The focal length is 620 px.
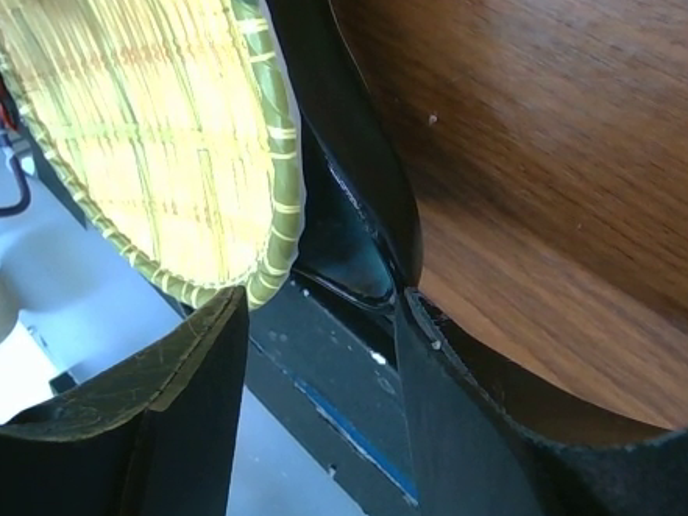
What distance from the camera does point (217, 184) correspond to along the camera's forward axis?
0.19 meters

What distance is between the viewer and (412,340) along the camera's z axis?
4.76 inches

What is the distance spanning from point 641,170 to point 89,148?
19.9cm

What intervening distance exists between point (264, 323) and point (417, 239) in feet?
0.49

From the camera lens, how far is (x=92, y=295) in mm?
499

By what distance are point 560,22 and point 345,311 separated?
0.472ft

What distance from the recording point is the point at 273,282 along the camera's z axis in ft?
0.56

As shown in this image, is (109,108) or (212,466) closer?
(212,466)

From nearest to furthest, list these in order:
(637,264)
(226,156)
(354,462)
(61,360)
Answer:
(637,264)
(226,156)
(354,462)
(61,360)

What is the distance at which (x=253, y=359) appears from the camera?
0.32 meters

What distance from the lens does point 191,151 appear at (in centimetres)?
19.5

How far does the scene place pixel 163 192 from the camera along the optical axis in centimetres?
22.1

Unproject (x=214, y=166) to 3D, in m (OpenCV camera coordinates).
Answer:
(-0.040, -0.028, 0.187)

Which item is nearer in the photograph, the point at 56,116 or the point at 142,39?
the point at 142,39

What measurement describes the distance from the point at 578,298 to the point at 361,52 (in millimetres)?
90

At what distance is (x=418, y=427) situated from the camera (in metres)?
0.12

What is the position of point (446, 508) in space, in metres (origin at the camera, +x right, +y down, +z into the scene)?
(0.015, 0.036, 0.091)

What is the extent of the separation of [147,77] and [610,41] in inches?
5.42

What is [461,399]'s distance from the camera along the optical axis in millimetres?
83

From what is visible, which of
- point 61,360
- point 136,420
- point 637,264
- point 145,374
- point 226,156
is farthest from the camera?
point 61,360

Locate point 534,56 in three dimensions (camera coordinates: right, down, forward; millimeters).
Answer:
(43, -46, 138)

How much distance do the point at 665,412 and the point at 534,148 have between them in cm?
7.7

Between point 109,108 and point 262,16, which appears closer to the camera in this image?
point 262,16
